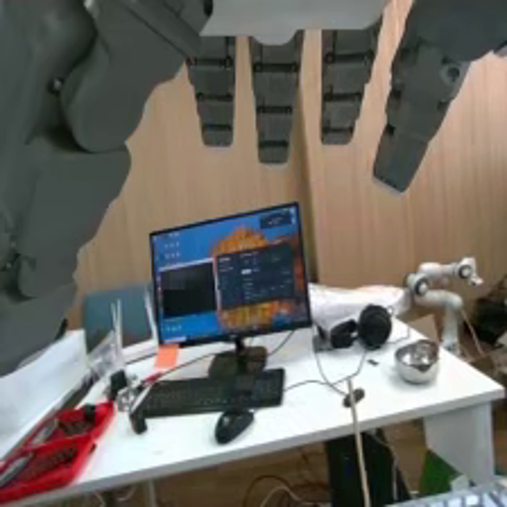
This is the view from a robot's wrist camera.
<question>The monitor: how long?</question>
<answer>54.2 cm.</answer>
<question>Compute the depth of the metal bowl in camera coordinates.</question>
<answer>81.1 cm.</answer>
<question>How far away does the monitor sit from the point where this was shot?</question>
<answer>108.6 cm.</answer>
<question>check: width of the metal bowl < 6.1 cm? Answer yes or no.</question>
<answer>No.</answer>
